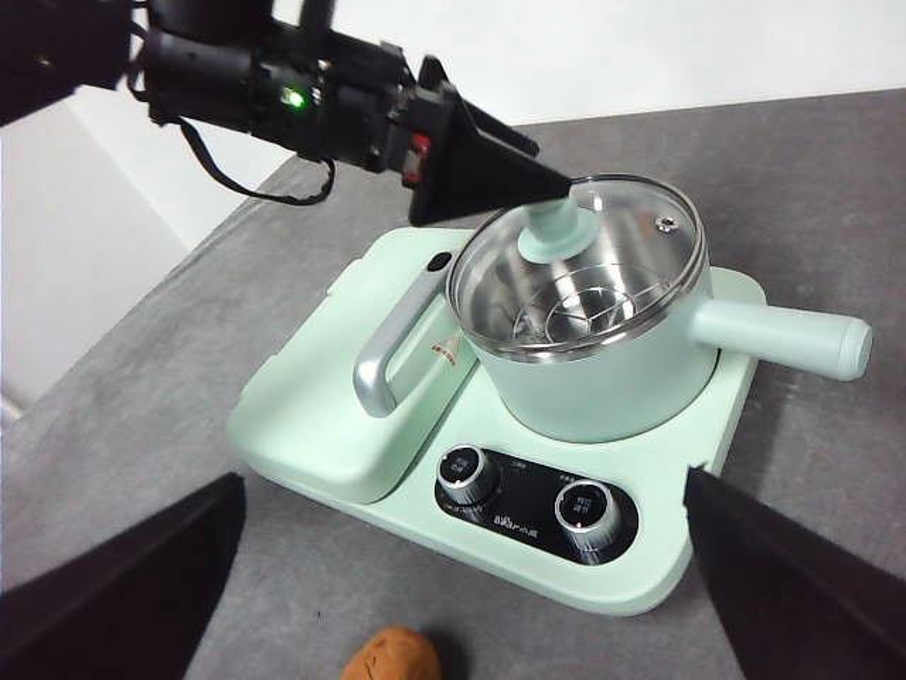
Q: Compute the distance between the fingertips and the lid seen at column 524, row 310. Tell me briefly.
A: Roughly 0.278 m.
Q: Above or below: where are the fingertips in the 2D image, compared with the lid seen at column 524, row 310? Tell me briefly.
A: The fingertips appear below the lid seen at column 524, row 310 in the 2D image.
